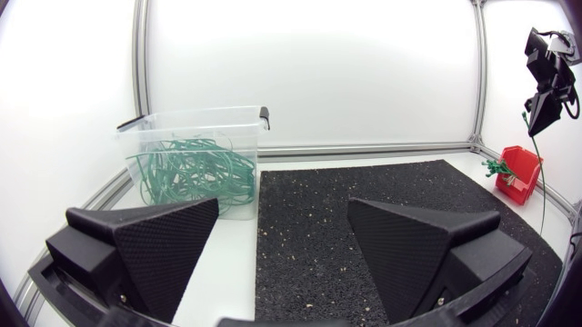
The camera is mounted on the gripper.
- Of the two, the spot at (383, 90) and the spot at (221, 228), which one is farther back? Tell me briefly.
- the spot at (383, 90)
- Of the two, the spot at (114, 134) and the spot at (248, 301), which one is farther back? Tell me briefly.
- the spot at (114, 134)
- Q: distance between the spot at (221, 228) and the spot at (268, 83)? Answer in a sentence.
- I get 411 millimeters.
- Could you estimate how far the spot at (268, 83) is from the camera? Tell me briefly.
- Looks like 569 millimeters.
